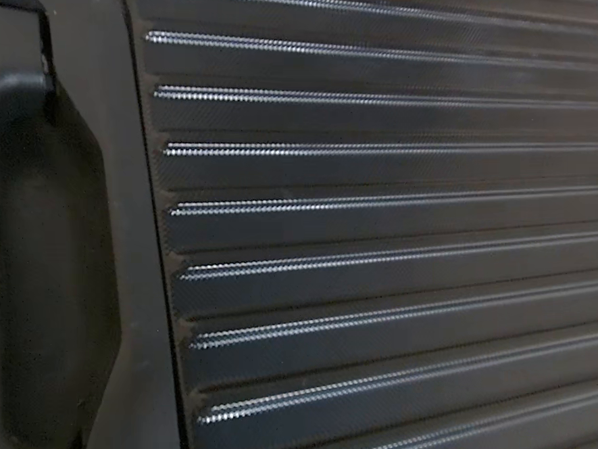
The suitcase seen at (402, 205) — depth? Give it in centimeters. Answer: 19.4 centimeters.
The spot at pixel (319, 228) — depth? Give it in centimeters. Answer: 17.0 centimeters.
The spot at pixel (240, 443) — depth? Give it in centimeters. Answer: 13.5 centimeters.
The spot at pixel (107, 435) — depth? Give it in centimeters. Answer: 11.7 centimeters.
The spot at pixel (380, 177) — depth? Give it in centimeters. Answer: 19.3 centimeters.
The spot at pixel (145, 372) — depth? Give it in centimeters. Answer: 12.6 centimeters.
